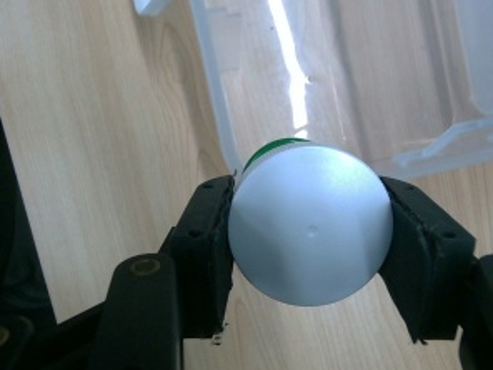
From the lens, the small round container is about 9 cm away.
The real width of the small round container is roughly 4 cm.
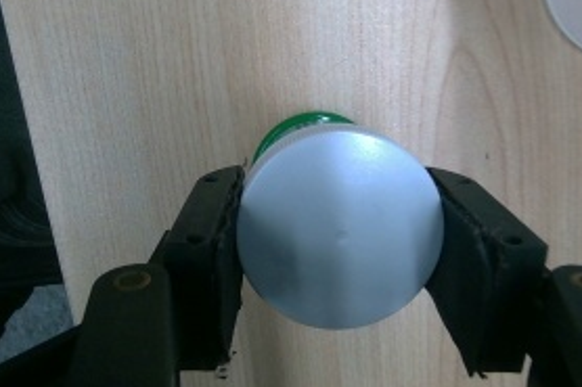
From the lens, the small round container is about 8 cm away.
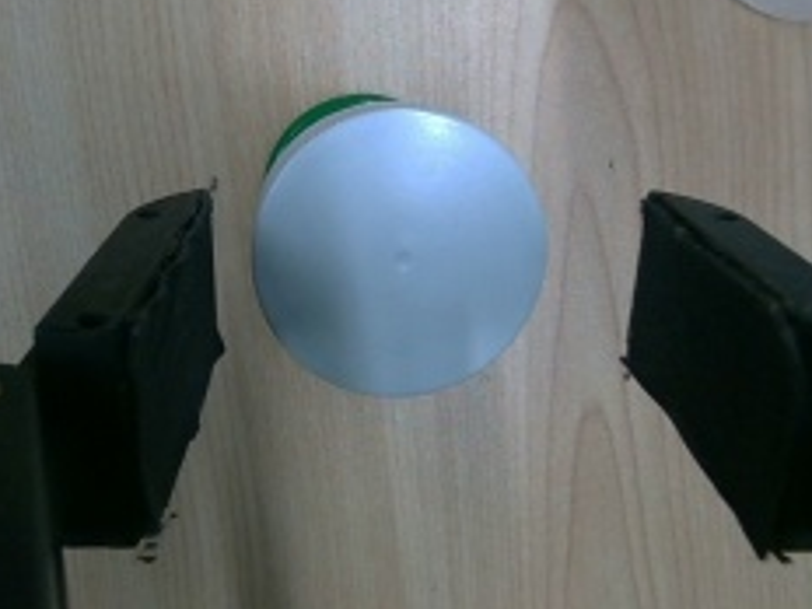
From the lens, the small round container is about 10 cm away.
